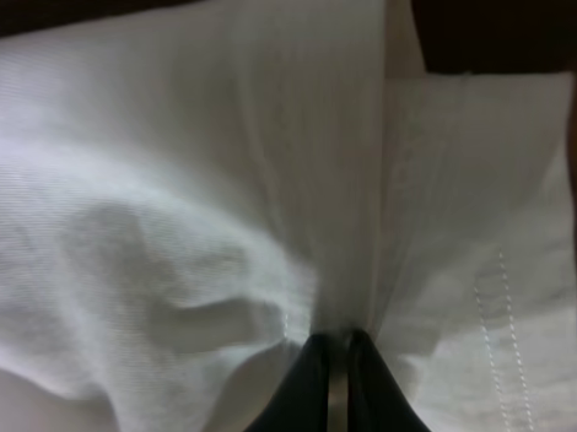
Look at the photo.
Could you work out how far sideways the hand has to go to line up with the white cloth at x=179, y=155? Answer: 2.8 cm to the left
